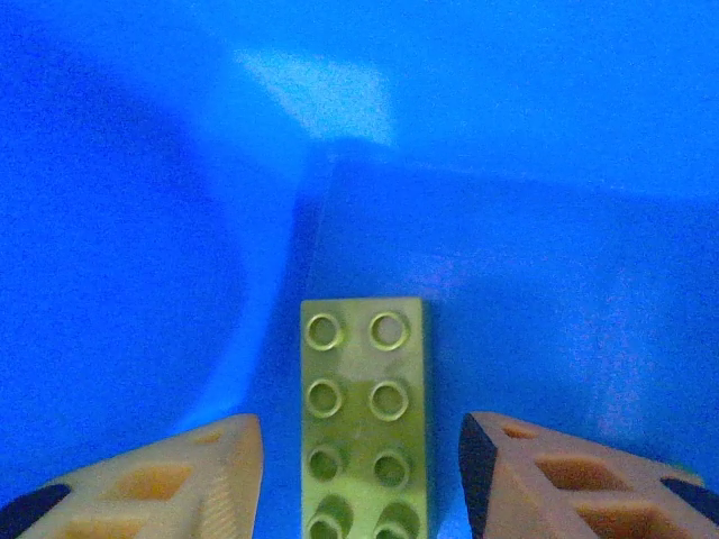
Input: Please compare pixel (394, 310) and pixel (509, 467) and say which is nearer to the camera.
Output: Pixel (509, 467), it seems.
Input: Which is more close to camera, the lime brick located at (361, 420) or pixel (343, 215)?
Output: Going with the lime brick located at (361, 420).
Input: Could you estimate how far pixel (247, 458) is from the camera?
Output: It's about 0.082 metres away.
